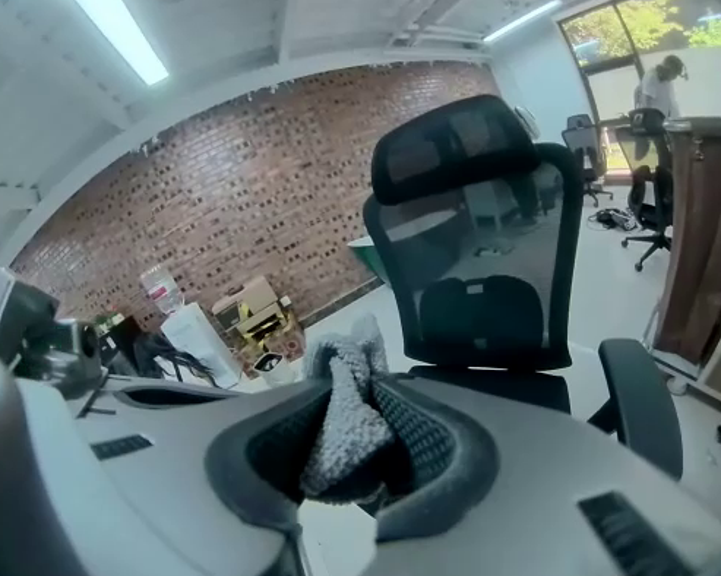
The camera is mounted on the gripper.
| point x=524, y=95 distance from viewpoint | 2.19 m |
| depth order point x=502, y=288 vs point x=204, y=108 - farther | point x=204, y=108 |
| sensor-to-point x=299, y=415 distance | 0.08 m |
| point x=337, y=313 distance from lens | 2.44 m |
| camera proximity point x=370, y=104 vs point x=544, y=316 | point x=544, y=316 |
